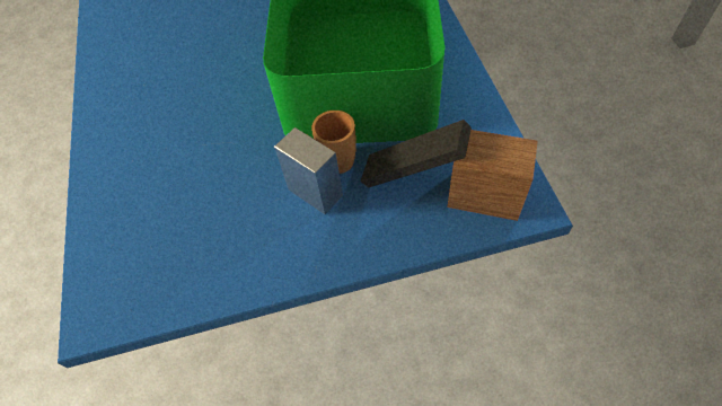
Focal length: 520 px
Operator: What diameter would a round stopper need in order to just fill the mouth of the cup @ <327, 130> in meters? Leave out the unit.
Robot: 0.057
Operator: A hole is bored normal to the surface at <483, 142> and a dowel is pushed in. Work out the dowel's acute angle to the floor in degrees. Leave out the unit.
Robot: 90
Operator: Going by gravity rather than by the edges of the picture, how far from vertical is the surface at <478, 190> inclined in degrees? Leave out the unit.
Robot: 0
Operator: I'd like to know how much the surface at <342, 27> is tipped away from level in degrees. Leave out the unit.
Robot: 0
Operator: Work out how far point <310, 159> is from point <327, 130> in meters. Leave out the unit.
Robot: 0.123
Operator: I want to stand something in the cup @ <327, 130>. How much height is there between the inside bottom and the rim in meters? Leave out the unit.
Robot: 0.088
